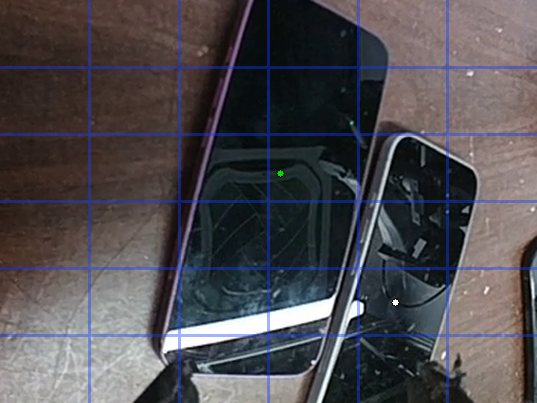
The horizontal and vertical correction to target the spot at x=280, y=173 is 9 millimetres left and 4 millimetres up.
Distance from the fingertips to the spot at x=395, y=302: 125 millimetres.
